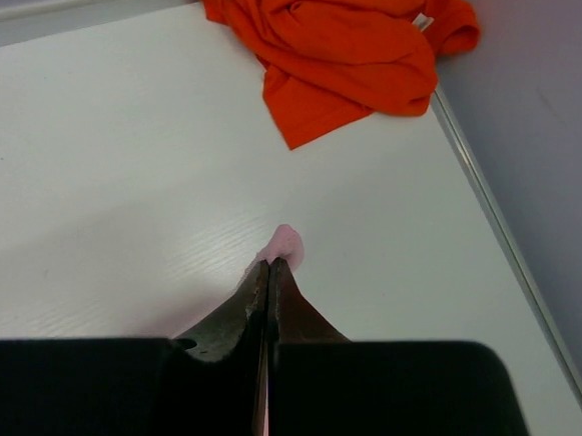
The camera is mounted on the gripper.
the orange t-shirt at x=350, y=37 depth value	37.3 cm.
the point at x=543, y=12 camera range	36.5 cm.
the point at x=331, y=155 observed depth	38.7 cm.
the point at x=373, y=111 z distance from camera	40.9 cm.
